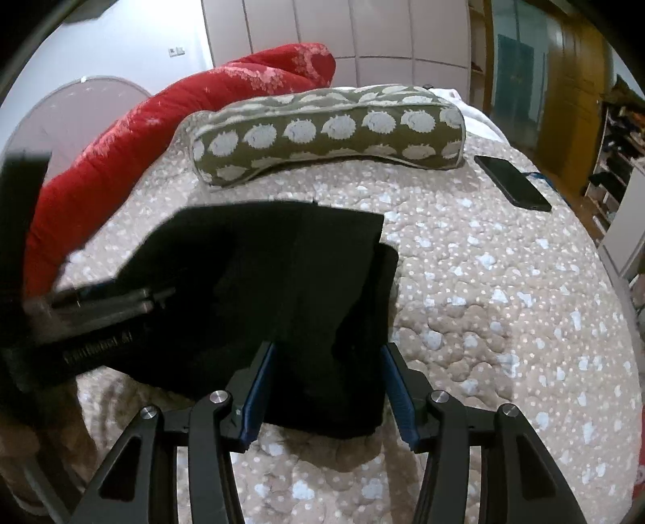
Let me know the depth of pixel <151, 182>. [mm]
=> 393 millimetres
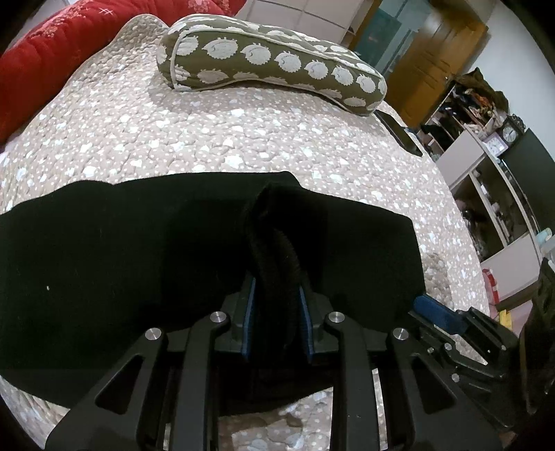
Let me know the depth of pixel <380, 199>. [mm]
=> 236 millimetres
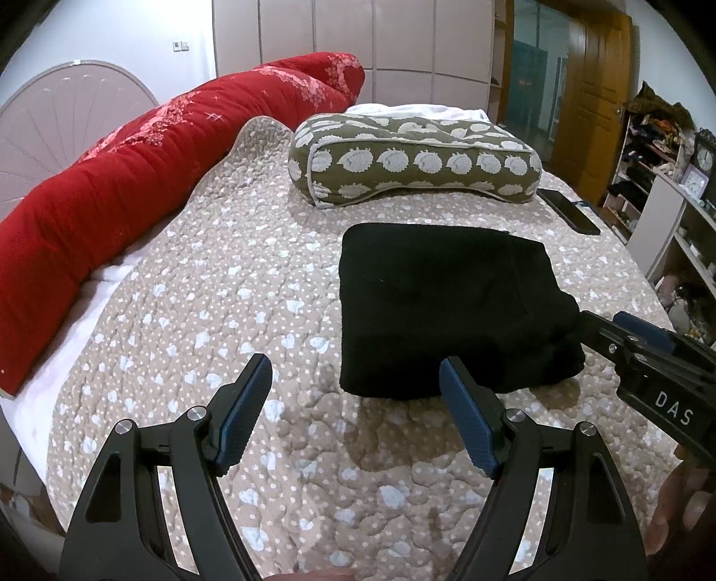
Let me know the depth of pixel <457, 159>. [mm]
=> 343 millimetres
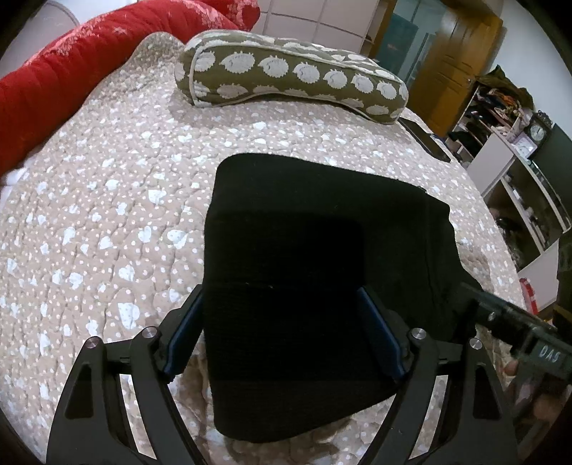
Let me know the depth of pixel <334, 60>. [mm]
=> 274 millimetres
